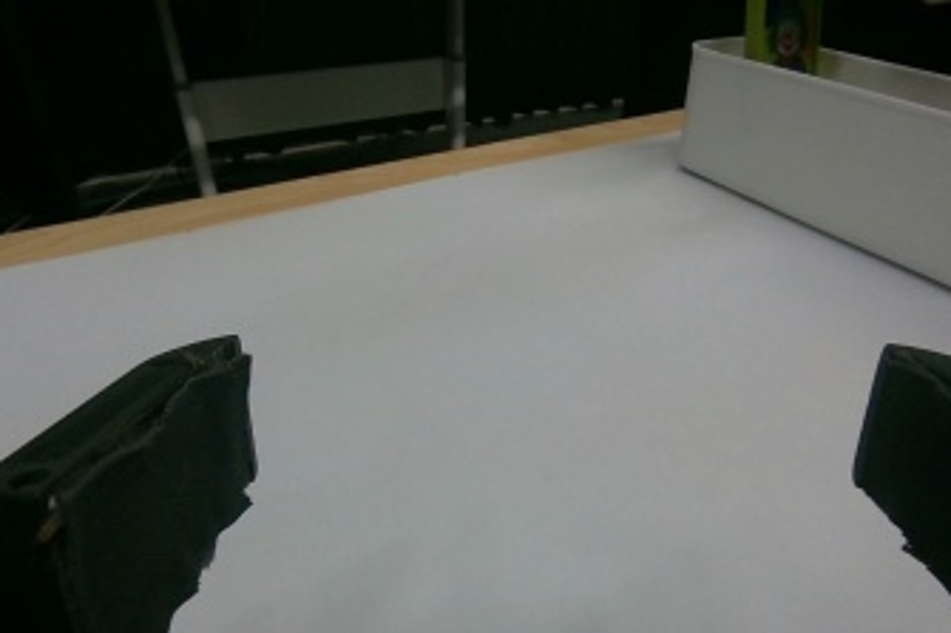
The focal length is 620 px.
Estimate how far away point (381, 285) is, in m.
0.351
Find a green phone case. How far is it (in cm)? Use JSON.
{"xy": [784, 32], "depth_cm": 43.8}
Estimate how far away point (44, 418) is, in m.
0.257
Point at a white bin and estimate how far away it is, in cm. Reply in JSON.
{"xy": [889, 200], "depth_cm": 37.3}
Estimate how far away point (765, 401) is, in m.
0.284
